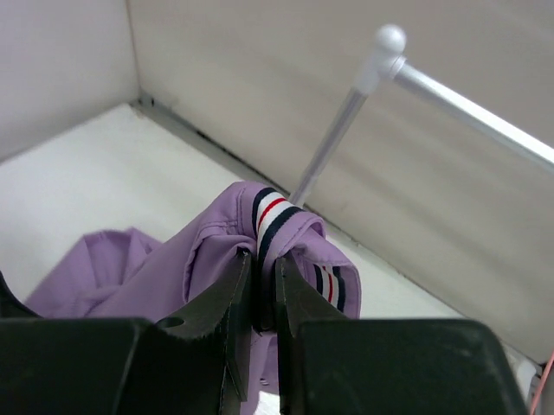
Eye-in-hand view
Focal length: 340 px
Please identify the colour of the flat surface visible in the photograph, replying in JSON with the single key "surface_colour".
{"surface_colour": "white"}
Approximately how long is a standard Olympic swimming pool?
A standard Olympic swimming pool is 50 metres long.
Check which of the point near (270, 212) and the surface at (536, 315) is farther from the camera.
the surface at (536, 315)
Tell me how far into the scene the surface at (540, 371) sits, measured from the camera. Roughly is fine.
70 centimetres
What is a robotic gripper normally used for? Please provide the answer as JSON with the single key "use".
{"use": "grasping and holding objects"}
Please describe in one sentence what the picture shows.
A black gripper is holding a piece of purple fabric with striped trim above a white surface, with a pale metal or plastic frame standing behind it.
